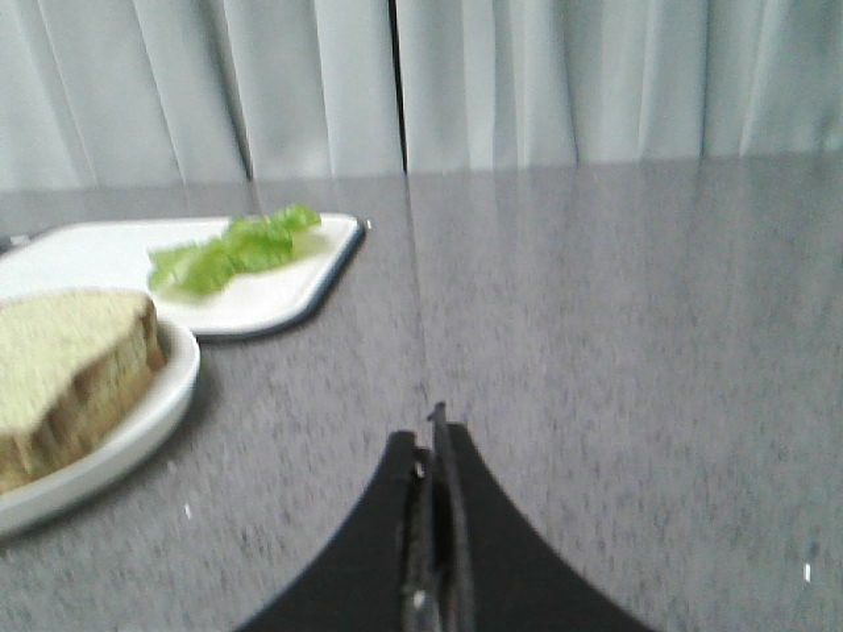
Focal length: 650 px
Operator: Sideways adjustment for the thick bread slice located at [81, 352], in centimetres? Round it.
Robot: To line the gripper up with the thick bread slice located at [81, 352], it needs to move 16 cm to the left.
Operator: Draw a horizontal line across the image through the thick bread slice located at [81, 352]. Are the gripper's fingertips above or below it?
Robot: The gripper's fingertips appear below the thick bread slice located at [81, 352] in the image.
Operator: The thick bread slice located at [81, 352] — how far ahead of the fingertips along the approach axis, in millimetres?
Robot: Measured along the approach axis, the fingertips are short of the thick bread slice located at [81, 352] by 182 mm.
